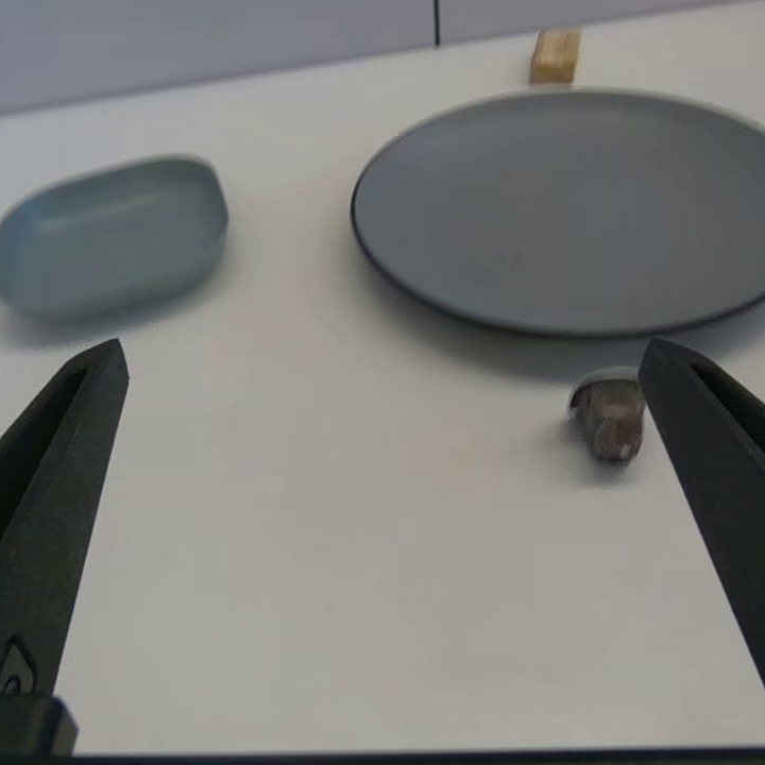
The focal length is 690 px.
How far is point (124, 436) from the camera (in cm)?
30.1
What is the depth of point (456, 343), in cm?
31.3
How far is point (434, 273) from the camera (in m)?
0.333
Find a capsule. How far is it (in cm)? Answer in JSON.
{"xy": [608, 417], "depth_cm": 24.1}
